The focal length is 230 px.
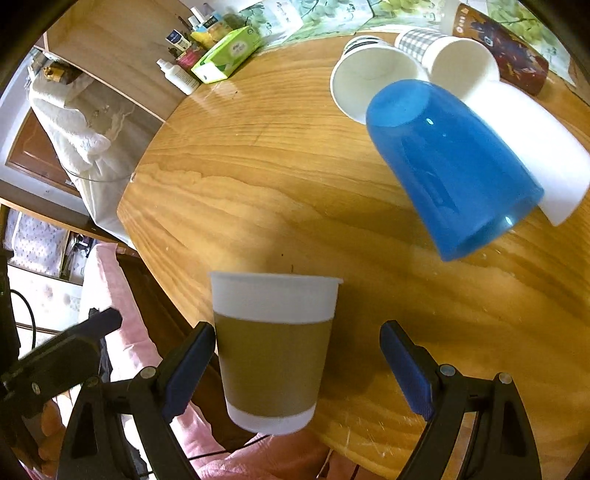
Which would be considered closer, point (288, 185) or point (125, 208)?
point (288, 185)

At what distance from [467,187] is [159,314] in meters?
1.366

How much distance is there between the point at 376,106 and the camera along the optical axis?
0.350 ft

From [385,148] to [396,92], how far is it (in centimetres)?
3.7

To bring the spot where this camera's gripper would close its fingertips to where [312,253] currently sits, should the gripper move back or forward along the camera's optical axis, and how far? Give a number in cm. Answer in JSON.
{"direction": "forward", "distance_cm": 2.7}

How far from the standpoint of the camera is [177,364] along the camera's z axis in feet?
0.242

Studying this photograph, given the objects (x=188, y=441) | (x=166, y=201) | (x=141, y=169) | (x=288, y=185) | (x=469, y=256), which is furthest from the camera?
(x=188, y=441)

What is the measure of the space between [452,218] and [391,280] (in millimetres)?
59

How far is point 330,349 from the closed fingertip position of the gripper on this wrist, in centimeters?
2.8

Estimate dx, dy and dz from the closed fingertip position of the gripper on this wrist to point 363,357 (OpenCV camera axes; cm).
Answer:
(3.8, 2.1, -0.4)

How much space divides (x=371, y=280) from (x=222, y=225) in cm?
14.3

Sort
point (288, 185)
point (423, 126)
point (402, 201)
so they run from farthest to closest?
point (288, 185), point (402, 201), point (423, 126)

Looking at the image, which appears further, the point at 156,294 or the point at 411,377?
the point at 156,294

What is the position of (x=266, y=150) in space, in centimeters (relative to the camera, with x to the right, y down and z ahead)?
(-3.1, -10.8, 20.3)

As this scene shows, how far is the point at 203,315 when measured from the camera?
0.191m

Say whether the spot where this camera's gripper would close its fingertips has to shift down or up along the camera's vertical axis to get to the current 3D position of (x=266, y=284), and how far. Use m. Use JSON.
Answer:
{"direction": "up", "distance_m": 0.027}

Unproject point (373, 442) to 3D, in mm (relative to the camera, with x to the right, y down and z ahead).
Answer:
(48, 116, 106)

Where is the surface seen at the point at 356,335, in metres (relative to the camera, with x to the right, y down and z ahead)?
(0.035, 0.045, 0.131)

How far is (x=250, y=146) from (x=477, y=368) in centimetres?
27.3

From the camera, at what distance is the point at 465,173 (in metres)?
0.071

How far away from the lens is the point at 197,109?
32.9 cm

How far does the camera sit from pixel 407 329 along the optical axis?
118mm

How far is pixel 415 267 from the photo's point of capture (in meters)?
0.124

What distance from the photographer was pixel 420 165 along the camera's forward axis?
0.298 ft

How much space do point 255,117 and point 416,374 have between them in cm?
28.4

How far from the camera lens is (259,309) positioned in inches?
3.46

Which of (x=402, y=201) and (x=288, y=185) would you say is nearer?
(x=402, y=201)
